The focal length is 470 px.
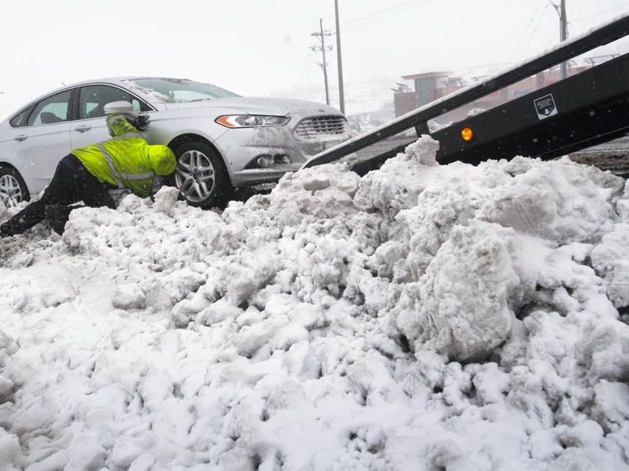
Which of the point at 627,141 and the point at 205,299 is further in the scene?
the point at 627,141

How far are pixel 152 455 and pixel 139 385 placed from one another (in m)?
0.45

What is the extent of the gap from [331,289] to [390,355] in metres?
0.61

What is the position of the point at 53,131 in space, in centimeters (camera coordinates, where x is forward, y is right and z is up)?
(607, -352, 140)

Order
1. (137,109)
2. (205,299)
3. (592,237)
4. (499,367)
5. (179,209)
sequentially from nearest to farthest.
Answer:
(499,367), (592,237), (205,299), (179,209), (137,109)

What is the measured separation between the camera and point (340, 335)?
231cm

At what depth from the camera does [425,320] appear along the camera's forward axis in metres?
2.05

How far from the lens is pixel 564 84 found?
9.25ft

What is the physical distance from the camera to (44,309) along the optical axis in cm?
293

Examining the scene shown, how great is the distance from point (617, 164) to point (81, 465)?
6.15 m

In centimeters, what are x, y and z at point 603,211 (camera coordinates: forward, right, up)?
(235, 136, 12)

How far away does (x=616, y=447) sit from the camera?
1.45m

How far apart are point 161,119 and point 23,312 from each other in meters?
2.98

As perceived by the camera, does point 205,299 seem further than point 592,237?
Yes

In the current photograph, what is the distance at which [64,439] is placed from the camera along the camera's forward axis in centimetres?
177

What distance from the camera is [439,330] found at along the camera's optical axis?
6.46 ft

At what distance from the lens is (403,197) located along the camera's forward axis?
295 cm

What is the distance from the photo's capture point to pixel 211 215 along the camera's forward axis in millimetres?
3958

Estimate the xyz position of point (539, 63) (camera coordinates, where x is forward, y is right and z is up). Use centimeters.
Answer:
(283, 130, 100)

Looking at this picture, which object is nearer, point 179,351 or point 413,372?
point 413,372

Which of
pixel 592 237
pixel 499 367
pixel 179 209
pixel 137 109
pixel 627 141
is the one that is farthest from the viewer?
pixel 627 141

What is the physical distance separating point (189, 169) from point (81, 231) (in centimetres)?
148

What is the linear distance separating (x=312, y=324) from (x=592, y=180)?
1733 millimetres
